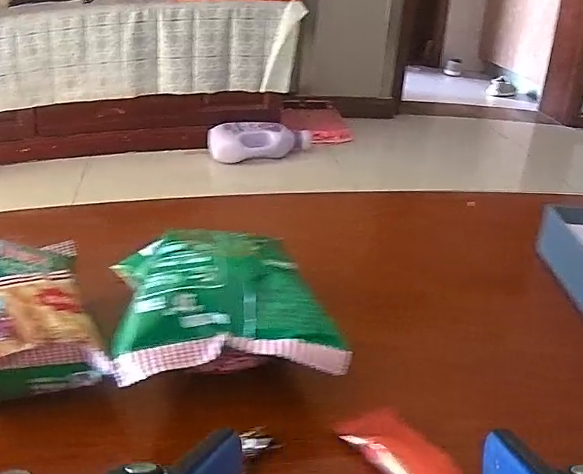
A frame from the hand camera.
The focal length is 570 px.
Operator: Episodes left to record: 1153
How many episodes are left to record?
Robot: 1153 episodes
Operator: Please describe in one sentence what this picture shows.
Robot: The picture shows several packaged items on a glossy brown tabletop in a room, with a cloth-draped piece of furniture and an open doorway in the background.
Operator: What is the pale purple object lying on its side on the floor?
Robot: It is a plastic bottle.
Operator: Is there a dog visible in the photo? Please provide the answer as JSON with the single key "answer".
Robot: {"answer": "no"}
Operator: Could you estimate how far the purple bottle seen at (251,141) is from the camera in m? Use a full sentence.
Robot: The purple bottle seen at (251,141) is at a depth of 1.79m.
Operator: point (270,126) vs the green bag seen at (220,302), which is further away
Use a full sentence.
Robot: Between point (270,126) and the green bag seen at (220,302), the object deeper in the scene is point (270,126).
